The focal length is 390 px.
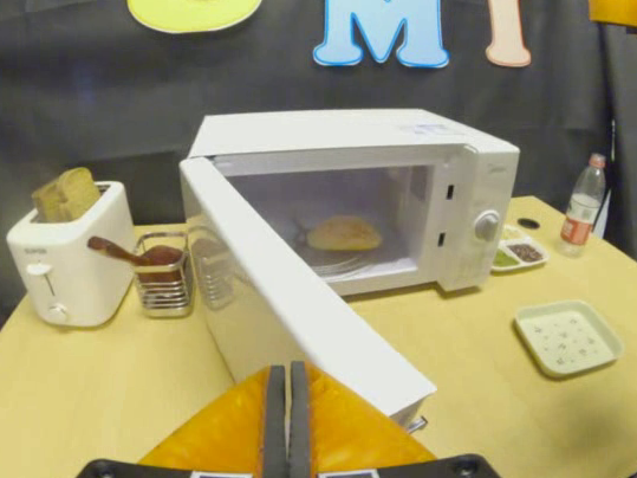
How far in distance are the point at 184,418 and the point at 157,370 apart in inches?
3.60

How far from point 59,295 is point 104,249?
0.137 m

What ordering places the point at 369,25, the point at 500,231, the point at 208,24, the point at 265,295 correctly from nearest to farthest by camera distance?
the point at 265,295 → the point at 500,231 → the point at 208,24 → the point at 369,25

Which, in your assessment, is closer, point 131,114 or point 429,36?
point 131,114

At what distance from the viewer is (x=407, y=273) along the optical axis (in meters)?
0.569

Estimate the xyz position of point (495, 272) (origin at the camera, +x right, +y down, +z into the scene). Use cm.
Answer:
(32.6, 7.7, 64.1)

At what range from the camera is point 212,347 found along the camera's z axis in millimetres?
485

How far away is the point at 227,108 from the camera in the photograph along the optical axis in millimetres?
715

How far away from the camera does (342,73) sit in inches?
29.71

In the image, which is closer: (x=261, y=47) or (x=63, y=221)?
(x=63, y=221)

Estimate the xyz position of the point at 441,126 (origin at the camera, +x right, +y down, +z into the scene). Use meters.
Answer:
(0.194, -0.193, 0.540)

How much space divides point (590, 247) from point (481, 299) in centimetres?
38.7

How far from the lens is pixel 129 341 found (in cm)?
46.7

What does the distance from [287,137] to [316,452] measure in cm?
41.8

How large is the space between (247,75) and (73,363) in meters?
0.674

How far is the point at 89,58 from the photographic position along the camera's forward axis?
22.25 inches

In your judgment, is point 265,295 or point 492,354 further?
point 492,354

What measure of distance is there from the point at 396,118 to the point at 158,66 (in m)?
0.476

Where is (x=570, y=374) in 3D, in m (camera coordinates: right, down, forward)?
(0.343, 0.219, 0.399)

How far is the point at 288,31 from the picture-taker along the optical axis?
0.677 meters

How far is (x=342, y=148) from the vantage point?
1.365 feet

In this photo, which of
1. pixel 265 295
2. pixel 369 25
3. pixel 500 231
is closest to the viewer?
pixel 265 295

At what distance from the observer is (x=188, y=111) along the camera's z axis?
68.9 centimetres
